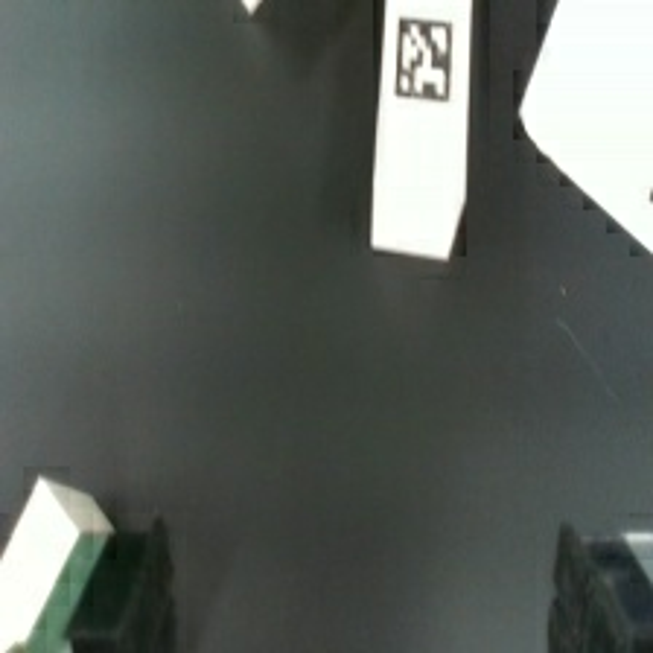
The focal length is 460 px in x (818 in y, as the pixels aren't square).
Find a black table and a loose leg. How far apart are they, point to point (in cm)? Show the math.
Black table: at (263, 380), depth: about 17.8 cm
Loose leg: at (424, 132), depth: about 16.1 cm
Gap across the image: about 7.7 cm
Depth gap = 17.8 - 16.1 = 1.7 cm
Total distance = sqrt(gap across the image^2 + depth gap^2) = sqrt(7.7^2 + 1.7^2) = 7.9 cm
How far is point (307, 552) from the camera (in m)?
0.166
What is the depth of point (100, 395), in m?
0.180
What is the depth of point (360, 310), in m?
0.181
